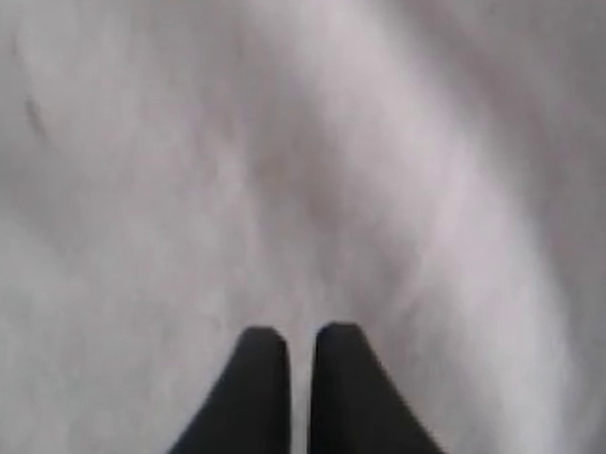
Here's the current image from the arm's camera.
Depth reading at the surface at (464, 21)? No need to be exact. 13 cm
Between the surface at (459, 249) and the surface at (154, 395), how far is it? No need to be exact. 6 cm
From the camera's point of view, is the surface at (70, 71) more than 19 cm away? no
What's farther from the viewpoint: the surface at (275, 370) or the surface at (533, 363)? the surface at (533, 363)
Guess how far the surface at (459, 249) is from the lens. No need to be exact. 14 cm
